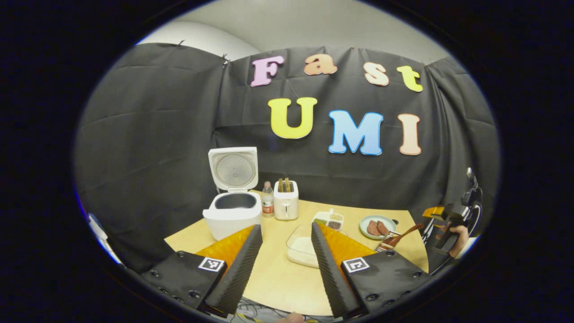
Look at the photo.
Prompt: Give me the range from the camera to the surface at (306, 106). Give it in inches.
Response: 37.1 in

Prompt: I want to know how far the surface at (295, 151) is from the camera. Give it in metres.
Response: 1.070 m

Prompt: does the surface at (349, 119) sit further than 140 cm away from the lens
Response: Nope

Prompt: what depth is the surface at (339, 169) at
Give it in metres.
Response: 0.982 m

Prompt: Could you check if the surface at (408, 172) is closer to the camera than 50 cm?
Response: Nope

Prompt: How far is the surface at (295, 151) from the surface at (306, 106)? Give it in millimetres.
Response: 397 mm

